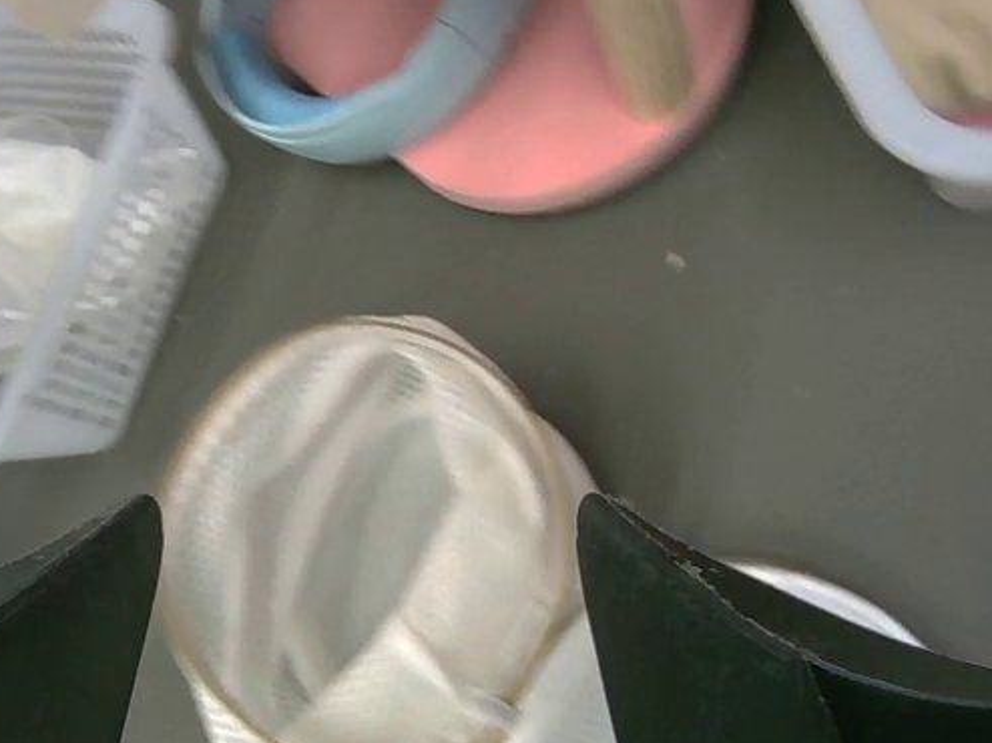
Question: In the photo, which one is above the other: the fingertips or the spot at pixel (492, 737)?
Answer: The fingertips appear above the spot at pixel (492, 737) in the photo.

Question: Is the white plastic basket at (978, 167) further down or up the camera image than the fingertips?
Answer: The white plastic basket at (978, 167) is further up in the camera image.

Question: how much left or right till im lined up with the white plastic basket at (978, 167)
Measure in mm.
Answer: Should be 157mm to the right.

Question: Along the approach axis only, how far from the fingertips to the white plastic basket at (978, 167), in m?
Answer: 0.095m.

